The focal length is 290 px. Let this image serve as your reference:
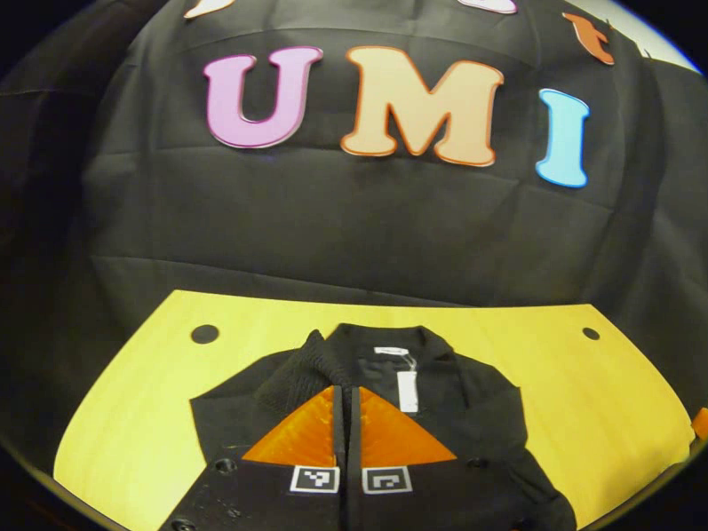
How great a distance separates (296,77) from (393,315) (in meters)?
0.608

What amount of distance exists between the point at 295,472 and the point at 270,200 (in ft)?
2.041

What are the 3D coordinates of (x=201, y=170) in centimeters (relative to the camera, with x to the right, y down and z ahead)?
(-37.1, -26.5, 57.7)

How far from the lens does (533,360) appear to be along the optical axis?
0.405 m

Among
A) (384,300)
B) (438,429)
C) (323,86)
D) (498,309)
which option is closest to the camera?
(438,429)

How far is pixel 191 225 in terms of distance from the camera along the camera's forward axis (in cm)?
63.5

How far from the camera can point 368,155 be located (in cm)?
54.8

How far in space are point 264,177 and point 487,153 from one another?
1.633ft

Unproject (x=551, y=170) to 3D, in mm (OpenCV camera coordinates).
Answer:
(464, -253, 508)

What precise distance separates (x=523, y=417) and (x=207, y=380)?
42.3 cm

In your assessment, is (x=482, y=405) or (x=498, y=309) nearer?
(x=482, y=405)

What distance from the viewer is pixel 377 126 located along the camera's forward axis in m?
0.512

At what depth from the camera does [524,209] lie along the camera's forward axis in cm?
56.6

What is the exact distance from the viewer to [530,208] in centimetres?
56.2

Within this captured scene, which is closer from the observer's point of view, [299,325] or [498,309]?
[299,325]

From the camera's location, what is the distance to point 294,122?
522 mm

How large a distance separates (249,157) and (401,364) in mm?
566

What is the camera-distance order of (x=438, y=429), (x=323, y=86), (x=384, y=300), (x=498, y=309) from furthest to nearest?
(x=384, y=300) > (x=498, y=309) > (x=323, y=86) > (x=438, y=429)

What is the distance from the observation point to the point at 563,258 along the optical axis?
0.590 m

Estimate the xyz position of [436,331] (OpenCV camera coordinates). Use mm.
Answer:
(152, 138, 488)

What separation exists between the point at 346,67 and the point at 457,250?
53.4 centimetres

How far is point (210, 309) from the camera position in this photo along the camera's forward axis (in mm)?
486
